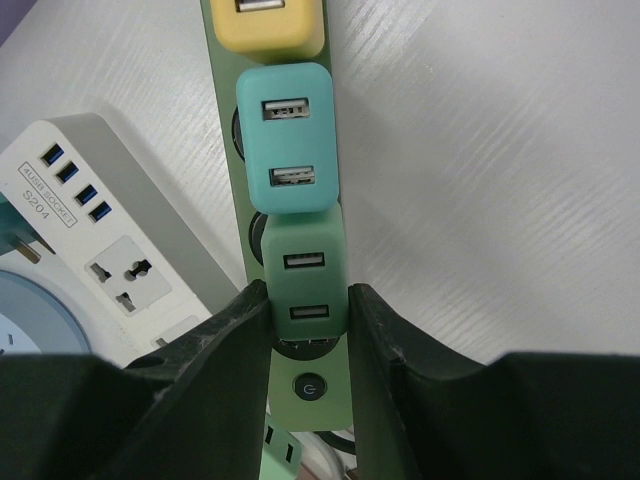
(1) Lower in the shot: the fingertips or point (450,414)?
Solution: Point (450,414).
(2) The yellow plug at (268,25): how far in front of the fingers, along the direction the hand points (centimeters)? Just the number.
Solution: 1.8
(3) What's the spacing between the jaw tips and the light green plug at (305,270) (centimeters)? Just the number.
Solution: 3.5
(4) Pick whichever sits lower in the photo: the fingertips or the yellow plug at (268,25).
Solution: The fingertips.
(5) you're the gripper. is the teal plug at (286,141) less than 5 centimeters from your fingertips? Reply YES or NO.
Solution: NO.
